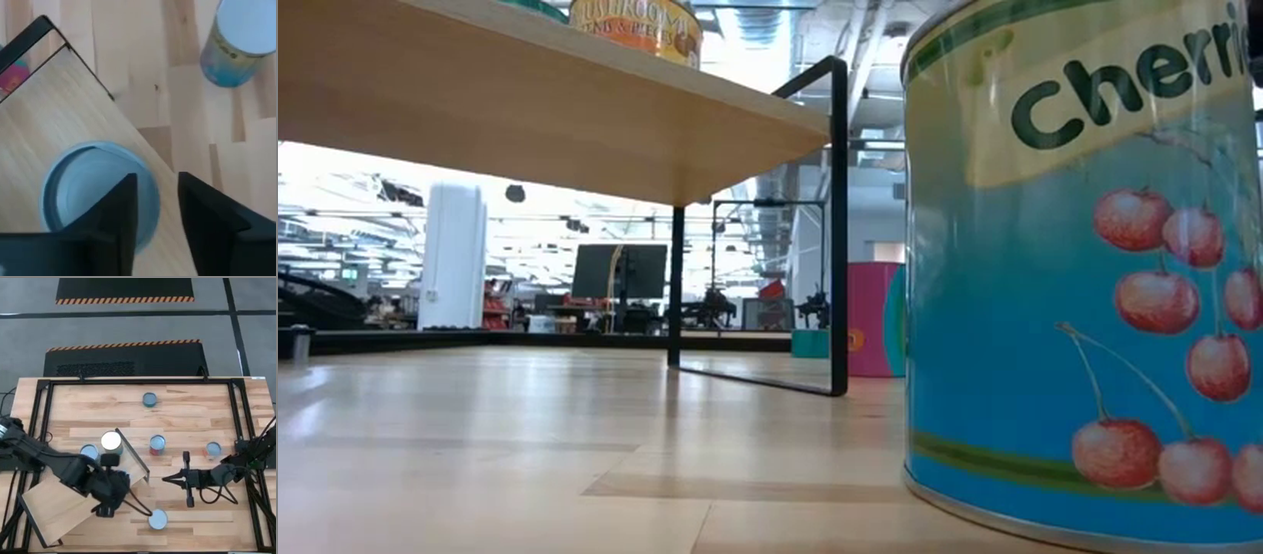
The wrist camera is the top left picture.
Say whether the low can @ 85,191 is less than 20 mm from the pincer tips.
No.
